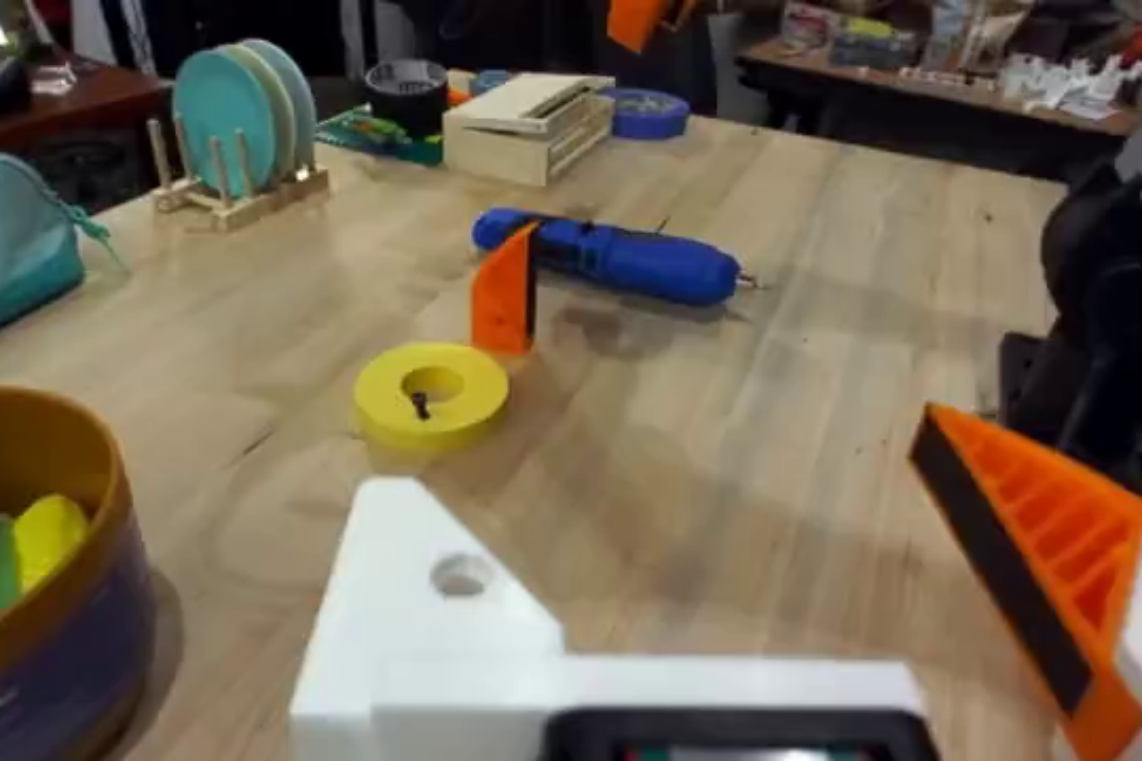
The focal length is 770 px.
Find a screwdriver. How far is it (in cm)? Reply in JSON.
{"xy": [610, 252], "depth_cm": 56.1}
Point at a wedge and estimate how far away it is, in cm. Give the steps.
Location: (504, 286)
Edges: (470, 286), (535, 289)
Apparent size = √((535 − 470)² + (289 − 286)²) = 65 px
Physical size ≈ 4.2 cm
Depth = focal length × physical size ÷ apparent size = 770 × 4.2 ÷ 65 = 49.8 cm
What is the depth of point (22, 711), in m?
0.231
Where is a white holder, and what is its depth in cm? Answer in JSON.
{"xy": [443, 614], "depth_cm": 11.9}
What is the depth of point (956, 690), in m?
0.319
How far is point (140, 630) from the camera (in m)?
0.279
